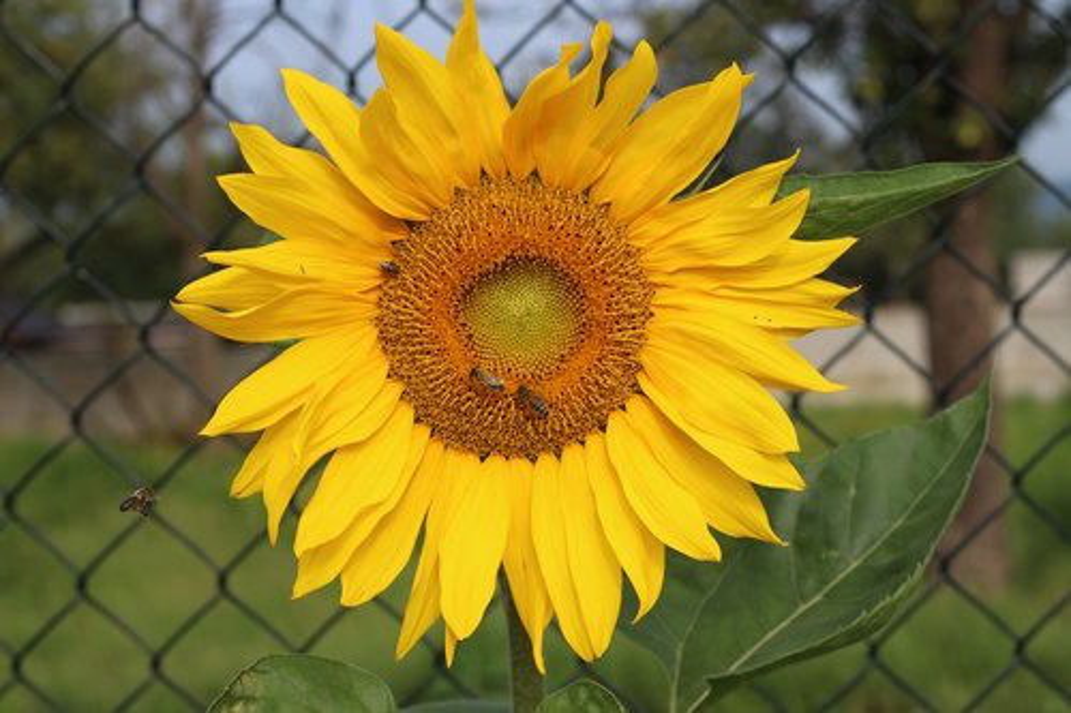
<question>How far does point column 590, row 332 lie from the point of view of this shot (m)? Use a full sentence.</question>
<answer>Along the camera's viewing axis, point column 590, row 332 is 0.706m out.</answer>
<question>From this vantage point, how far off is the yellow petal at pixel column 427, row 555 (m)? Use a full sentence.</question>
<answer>The yellow petal at pixel column 427, row 555 sits 0.686m from the camera.</answer>
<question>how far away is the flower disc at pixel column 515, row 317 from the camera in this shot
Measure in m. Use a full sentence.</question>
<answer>The flower disc at pixel column 515, row 317 has a depth from the camera of 0.712m.</answer>
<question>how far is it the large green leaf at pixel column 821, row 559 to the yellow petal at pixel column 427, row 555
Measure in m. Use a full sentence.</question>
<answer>The yellow petal at pixel column 427, row 555 lies at a distance from the large green leaf at pixel column 821, row 559 of about 0.148m.</answer>
